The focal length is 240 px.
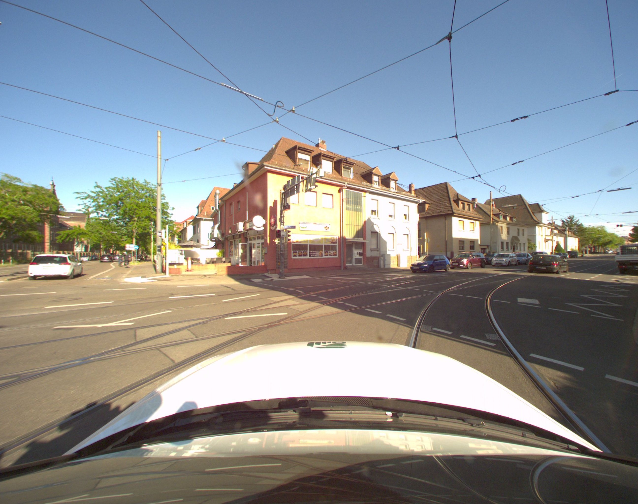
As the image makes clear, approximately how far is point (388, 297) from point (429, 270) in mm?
12012

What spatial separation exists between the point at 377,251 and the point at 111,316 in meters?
21.0

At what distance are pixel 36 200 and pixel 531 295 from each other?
57.6 meters

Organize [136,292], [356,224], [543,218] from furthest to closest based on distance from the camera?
[543,218] > [356,224] > [136,292]

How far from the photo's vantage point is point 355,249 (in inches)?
871

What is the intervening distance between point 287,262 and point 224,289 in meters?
7.40

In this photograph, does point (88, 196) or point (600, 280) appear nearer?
point (600, 280)

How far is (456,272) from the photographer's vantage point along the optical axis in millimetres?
17464

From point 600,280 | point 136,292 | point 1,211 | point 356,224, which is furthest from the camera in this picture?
point 1,211

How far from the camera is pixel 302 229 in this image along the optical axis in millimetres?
18544

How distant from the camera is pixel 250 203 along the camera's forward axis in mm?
19878

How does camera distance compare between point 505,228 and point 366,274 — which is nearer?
point 366,274

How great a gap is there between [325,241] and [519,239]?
49.8 metres

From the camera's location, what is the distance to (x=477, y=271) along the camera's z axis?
18544 mm

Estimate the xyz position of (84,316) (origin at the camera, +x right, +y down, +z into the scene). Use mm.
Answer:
(-5979, 1639, 5979)

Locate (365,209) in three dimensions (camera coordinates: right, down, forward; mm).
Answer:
(3980, -3847, 22745)

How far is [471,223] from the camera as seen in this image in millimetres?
36695

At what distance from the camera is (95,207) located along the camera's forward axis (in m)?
41.2

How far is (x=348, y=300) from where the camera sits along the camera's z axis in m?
7.55

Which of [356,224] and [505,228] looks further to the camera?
[505,228]

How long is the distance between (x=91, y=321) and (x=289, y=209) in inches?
451

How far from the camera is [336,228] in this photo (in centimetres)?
2058

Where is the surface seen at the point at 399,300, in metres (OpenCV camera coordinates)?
(2.37, 1.55, 7.46)
